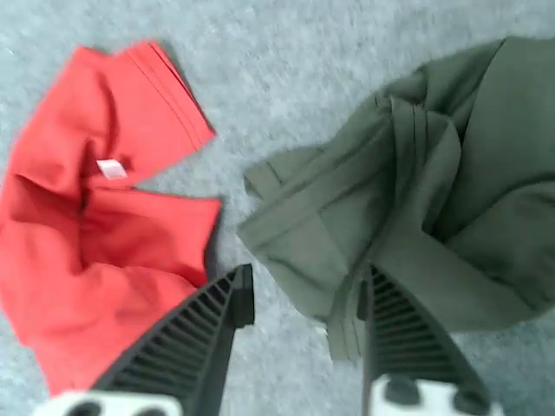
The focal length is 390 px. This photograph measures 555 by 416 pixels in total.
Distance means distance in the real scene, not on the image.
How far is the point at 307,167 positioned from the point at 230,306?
0.160 m

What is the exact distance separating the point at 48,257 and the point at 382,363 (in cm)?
22.1

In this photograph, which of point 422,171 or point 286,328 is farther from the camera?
point 286,328

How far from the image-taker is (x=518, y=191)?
221 mm

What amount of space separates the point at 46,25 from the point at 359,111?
0.282 meters

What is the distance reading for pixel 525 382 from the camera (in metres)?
0.228

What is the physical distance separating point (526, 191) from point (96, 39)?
0.333 metres

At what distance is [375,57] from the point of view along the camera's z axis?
269 millimetres

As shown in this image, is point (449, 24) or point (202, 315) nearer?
point (202, 315)

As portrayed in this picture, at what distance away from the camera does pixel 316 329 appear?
257 millimetres

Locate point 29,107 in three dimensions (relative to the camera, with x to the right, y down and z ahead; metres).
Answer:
(-0.208, -0.086, 0.333)

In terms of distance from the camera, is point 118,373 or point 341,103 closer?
point 118,373

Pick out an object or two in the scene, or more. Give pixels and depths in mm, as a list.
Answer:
- red shirt (87, 225): 297 mm

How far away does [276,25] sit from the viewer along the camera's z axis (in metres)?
0.289

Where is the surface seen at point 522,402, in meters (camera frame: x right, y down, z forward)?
(0.144, 0.113, 0.228)

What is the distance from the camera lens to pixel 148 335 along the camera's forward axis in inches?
3.73

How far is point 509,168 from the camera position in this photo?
23.0 centimetres

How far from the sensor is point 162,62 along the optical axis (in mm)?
291
